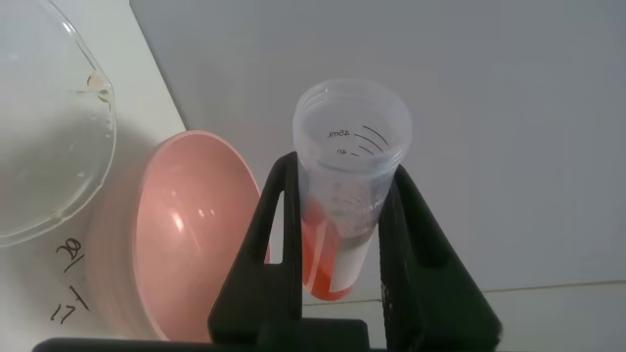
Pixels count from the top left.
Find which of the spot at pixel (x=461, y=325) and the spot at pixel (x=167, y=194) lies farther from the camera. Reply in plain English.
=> I'd go with the spot at pixel (x=167, y=194).
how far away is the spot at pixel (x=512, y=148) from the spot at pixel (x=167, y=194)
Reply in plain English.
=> 28.6 centimeters or so.
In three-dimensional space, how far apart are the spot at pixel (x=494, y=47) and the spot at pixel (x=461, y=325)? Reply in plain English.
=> Around 24.6 centimeters.
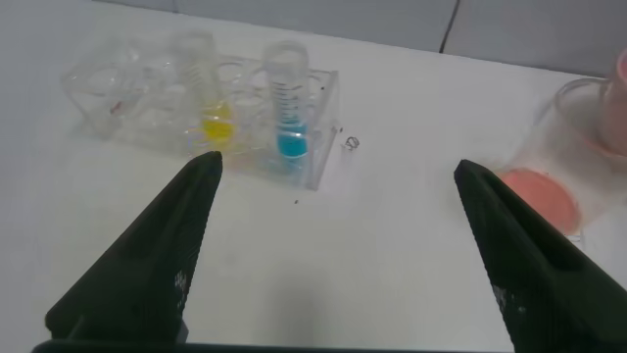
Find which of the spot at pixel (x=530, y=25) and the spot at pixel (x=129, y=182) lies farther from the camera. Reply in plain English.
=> I'd go with the spot at pixel (x=530, y=25).
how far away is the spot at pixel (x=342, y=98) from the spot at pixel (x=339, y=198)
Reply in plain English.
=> 13.7 centimeters or so.
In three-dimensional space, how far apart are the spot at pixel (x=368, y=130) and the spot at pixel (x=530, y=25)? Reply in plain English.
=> Around 23.1 centimeters.
